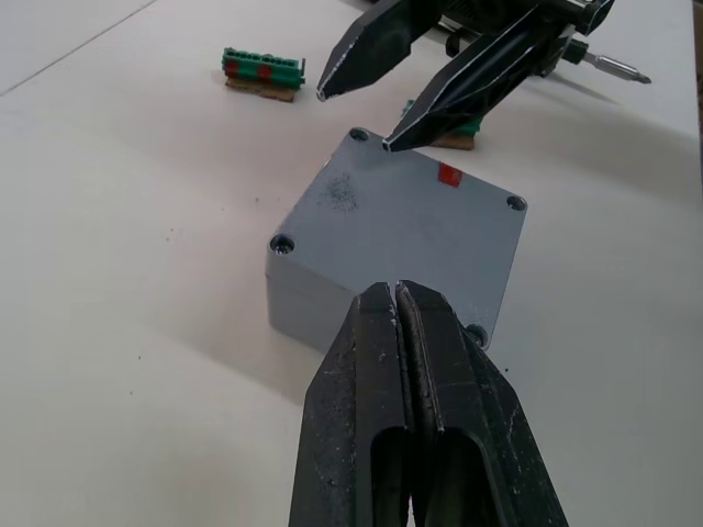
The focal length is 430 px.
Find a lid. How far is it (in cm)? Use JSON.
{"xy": [413, 219], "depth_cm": 14.9}
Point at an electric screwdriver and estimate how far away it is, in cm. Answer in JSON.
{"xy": [616, 69], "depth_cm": 32.2}
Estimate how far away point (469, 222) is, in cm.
15.2
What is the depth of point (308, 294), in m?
0.143
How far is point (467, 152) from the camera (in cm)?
26.0
